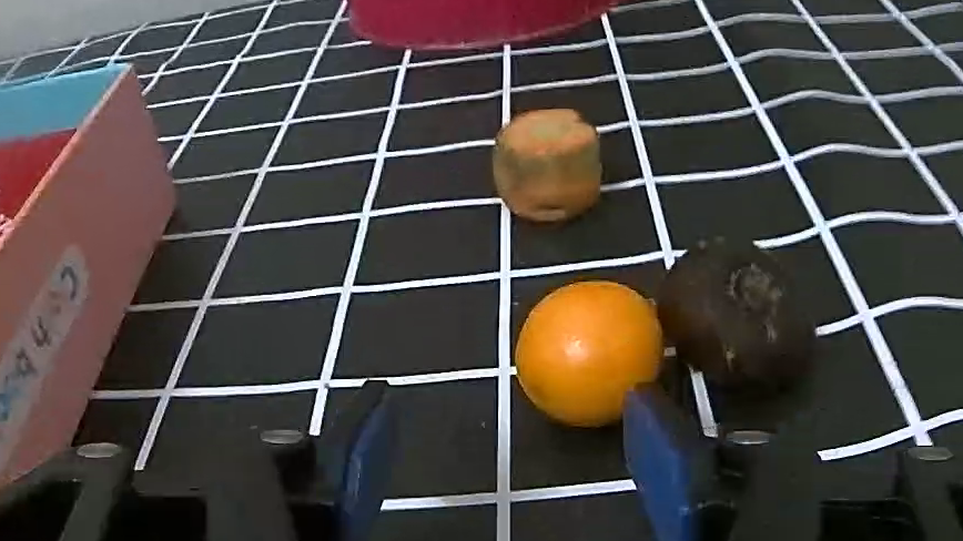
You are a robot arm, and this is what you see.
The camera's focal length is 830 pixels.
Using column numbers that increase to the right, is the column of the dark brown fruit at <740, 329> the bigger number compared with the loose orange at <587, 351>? yes
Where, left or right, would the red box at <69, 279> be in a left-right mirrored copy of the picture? right
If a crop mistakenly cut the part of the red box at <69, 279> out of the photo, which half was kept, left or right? right
